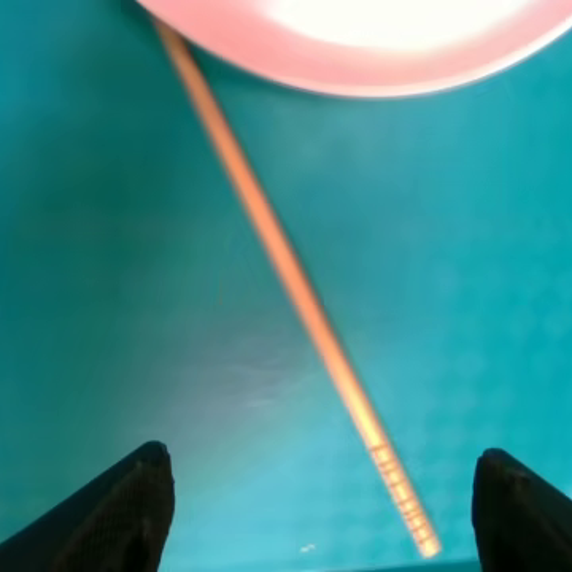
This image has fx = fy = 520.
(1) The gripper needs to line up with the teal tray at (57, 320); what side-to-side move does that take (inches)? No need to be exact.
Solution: Approximately 4 in left.
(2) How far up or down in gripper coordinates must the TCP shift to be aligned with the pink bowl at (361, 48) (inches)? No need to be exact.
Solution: It's 3 in up in the gripper's frame.
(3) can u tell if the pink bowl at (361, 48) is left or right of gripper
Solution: Looks like right.
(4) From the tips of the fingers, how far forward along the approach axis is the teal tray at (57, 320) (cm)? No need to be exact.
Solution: 8 cm in the pointing direction.
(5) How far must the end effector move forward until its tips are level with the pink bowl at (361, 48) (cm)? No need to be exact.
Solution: 9 cm.
